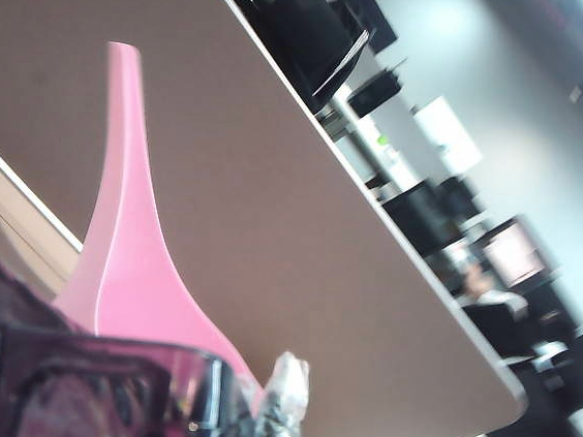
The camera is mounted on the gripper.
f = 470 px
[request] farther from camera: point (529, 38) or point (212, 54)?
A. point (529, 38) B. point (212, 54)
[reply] A
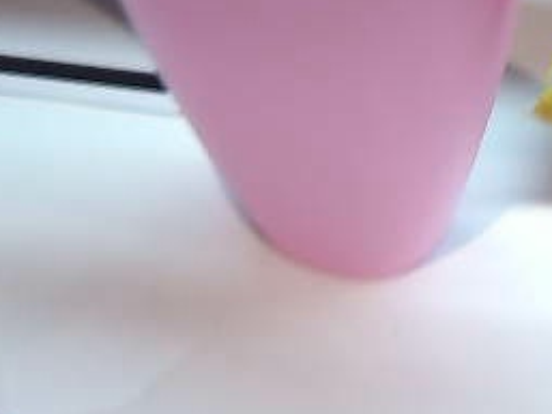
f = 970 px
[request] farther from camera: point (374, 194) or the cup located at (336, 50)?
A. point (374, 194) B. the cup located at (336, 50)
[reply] A
